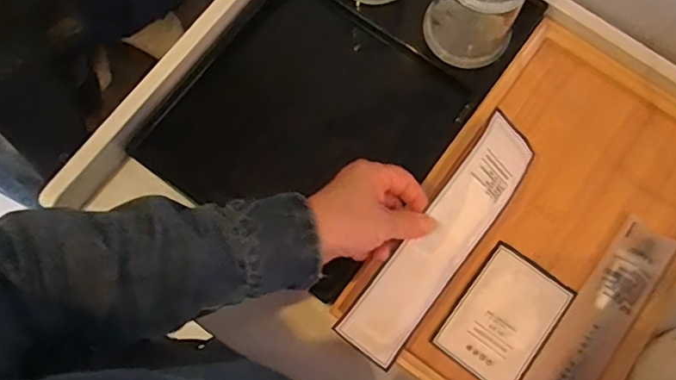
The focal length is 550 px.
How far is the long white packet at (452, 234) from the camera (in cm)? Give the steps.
Endpoints: (520, 133), (358, 350)
Physical span: about 21.5 cm
Span in pixels = sqrt((520 - 358)^2 + (350 - 133)^2) = 271 px
Depth = focal length * physical span / span in pixels = 550 * 21.5 / 271 = 43.6 cm
